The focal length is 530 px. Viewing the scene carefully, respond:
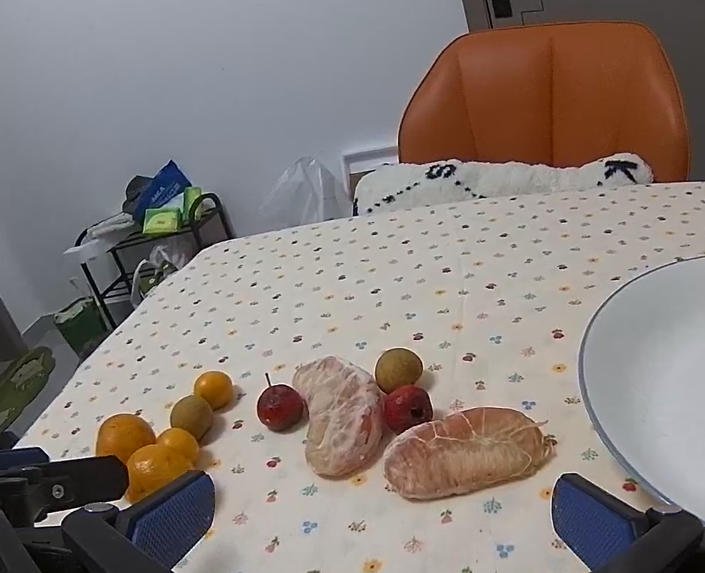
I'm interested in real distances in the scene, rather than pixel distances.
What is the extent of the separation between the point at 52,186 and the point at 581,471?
248.4cm

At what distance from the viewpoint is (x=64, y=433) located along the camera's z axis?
34.5cm

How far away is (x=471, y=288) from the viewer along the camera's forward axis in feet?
1.22

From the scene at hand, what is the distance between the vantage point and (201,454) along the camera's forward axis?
287 mm

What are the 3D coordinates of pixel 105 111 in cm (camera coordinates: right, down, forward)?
(-98.8, -72.1, 190.3)

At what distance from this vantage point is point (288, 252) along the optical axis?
1.738ft

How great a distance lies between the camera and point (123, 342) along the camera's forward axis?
0.45 metres

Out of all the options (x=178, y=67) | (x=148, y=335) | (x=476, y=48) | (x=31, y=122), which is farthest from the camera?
(x=31, y=122)

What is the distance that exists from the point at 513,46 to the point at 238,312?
64.8 centimetres

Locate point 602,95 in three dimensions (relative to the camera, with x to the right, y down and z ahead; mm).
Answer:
(360, -291, 691)

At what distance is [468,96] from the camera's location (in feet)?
2.71

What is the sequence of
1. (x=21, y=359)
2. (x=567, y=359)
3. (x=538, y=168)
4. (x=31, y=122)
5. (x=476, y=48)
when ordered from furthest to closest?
1. (x=21, y=359)
2. (x=31, y=122)
3. (x=476, y=48)
4. (x=538, y=168)
5. (x=567, y=359)

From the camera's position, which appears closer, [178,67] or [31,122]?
[178,67]

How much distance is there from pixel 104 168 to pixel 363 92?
113.1cm

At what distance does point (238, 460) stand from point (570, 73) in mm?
739

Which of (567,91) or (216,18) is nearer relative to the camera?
(567,91)

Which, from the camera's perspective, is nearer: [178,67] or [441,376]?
[441,376]

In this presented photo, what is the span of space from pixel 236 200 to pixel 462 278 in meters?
1.70

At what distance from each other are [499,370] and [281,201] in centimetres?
142.0

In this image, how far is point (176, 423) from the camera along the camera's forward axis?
0.954 ft

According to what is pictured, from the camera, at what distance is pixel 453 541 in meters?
0.20

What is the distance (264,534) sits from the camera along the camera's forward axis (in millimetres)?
225

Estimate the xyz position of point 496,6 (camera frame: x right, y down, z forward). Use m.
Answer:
(0.422, -0.866, 1.430)
